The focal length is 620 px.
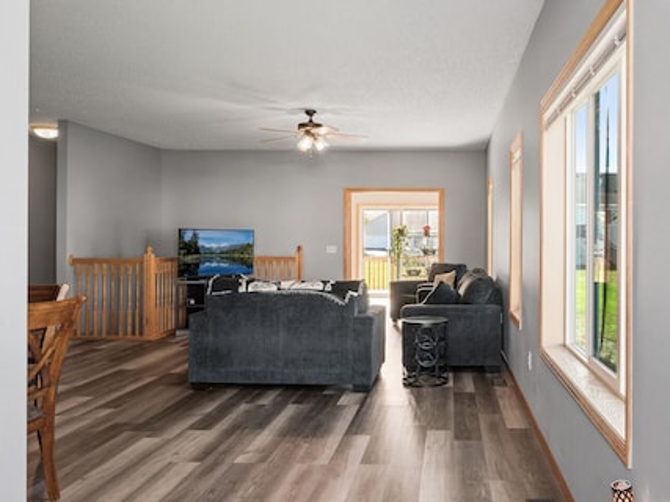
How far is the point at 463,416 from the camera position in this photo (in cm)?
428

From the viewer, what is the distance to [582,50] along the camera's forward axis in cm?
240

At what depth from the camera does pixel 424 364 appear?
17.8ft

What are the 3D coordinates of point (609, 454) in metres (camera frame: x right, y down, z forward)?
(0.96, 0.71, 2.08)

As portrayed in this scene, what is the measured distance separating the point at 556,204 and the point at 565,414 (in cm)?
124

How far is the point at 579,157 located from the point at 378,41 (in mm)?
1851

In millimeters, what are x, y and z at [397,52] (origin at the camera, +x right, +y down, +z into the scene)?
(488, -1534, 4741)

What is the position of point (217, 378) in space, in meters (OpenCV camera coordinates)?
(-0.96, 1.06, 5.25)

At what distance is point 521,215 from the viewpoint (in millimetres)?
4694

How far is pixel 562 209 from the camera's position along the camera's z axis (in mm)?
3494

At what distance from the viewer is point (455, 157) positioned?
9.44 m

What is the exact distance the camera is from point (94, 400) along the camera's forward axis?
500 cm

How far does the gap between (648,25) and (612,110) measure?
116 cm

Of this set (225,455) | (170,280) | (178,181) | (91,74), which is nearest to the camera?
(225,455)

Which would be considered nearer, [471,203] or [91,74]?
[91,74]

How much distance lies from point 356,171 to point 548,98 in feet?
21.1

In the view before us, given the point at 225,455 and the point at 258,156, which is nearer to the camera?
the point at 225,455

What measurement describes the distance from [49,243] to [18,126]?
8813 mm

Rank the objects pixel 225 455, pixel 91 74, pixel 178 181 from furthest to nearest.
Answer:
pixel 178 181 → pixel 91 74 → pixel 225 455

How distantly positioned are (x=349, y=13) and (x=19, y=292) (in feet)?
10.6

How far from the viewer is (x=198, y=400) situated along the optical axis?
16.2 feet

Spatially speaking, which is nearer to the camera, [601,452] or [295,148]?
[601,452]

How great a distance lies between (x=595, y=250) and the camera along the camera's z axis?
310 cm
